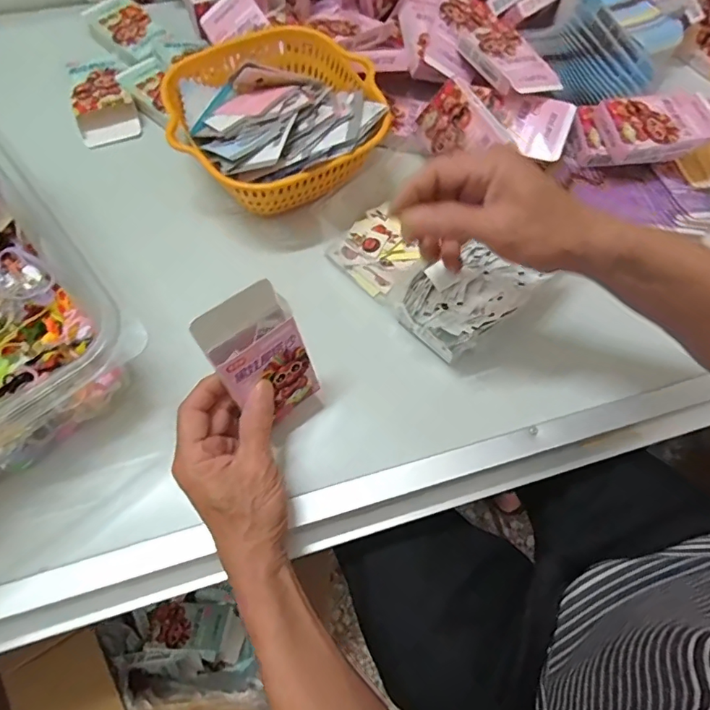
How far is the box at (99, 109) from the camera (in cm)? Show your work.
Endpoints: (90, 61), (114, 143)
Real span: about 10.1 cm
Span in the image = sqrt((114 - 90)^2 + (143 - 61)^2) = 85 px
Focal length: about 480 px
Distance = focal length * real span / span in the image = 480 * 10.1 / 85 = 57.0 cm
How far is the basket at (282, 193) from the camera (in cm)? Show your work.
Endpoints: (167, 120), (392, 120)
Real span: about 23.7 cm
Span in the image = 392 - 167 = 225 px
Distance = focal length * real span / span in the image = 480 * 23.7 / 225 = 50.6 cm
